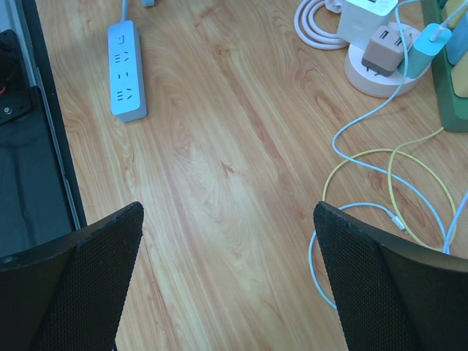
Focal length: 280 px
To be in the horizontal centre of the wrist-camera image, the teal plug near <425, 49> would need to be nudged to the left.
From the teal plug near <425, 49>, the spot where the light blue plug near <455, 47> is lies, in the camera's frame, 4.9 cm to the right, 1.0 cm up and 2.0 cm forward.
